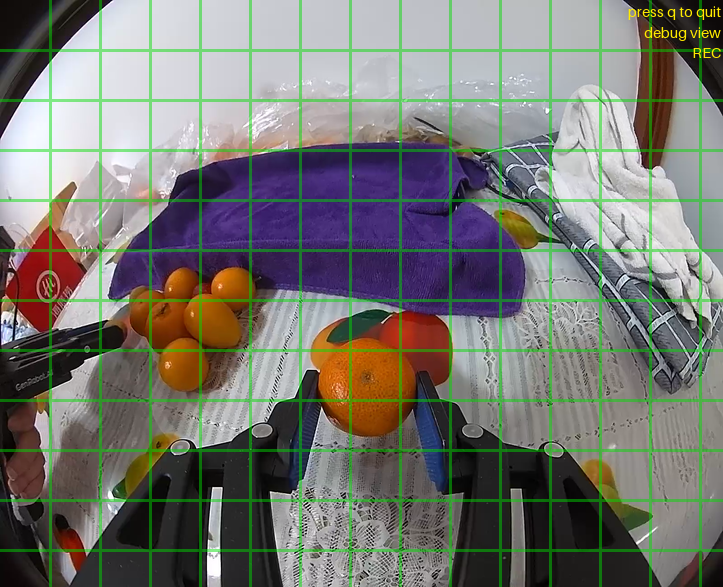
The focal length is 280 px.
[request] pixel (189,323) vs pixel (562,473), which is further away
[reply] pixel (189,323)
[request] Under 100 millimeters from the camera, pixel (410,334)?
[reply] No.
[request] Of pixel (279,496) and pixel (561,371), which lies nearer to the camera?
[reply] pixel (279,496)
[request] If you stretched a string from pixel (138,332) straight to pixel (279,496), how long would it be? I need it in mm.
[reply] 170
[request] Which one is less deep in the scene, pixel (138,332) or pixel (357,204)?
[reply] pixel (138,332)
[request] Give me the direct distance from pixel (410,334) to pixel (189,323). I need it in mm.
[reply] 140
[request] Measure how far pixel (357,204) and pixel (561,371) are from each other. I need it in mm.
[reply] 226
